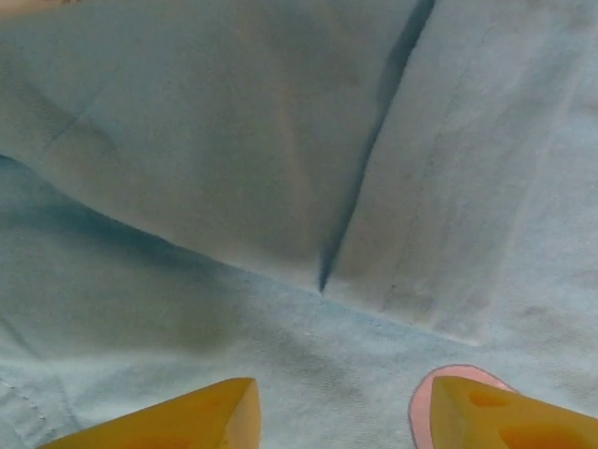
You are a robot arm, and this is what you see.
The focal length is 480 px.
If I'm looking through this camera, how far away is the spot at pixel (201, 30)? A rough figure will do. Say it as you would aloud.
eleven centimetres

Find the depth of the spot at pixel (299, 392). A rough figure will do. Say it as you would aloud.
twelve centimetres

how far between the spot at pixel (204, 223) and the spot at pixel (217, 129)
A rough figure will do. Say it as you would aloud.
two centimetres

